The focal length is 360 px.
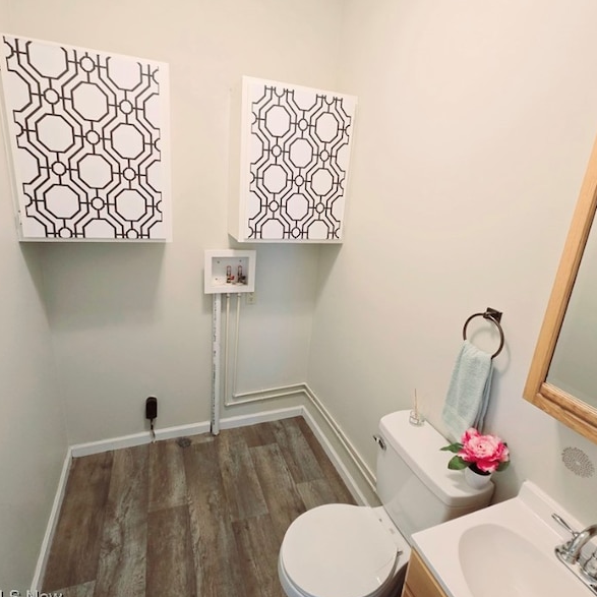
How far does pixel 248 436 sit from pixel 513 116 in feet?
7.26

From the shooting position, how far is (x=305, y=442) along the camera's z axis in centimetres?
238

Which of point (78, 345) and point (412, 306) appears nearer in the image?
point (412, 306)

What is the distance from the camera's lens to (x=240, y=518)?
1835 millimetres

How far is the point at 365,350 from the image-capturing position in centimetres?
184

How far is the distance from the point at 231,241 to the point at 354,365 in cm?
97

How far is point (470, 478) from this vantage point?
1.12 m

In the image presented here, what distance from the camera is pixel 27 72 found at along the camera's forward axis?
128cm

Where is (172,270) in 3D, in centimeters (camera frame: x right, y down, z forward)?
(-69, -16, 199)

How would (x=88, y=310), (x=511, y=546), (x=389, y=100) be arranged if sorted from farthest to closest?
(x=88, y=310) → (x=389, y=100) → (x=511, y=546)

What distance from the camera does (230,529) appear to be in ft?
5.83

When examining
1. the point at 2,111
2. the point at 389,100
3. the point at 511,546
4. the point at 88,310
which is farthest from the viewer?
the point at 88,310

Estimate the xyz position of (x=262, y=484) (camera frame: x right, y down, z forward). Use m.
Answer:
(-0.20, 1.04, 2.03)

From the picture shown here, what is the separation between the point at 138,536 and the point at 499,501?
5.16 feet

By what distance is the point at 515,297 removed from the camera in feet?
3.50

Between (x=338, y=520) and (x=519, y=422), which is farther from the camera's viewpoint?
(x=338, y=520)

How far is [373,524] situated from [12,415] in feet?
4.51

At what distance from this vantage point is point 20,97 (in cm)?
129

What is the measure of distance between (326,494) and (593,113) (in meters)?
1.99

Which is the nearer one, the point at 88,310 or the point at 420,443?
the point at 420,443

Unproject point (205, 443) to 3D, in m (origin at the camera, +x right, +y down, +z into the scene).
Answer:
(-0.59, 0.92, 2.31)

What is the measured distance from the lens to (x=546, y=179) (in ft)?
3.15

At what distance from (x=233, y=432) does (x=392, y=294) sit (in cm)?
150
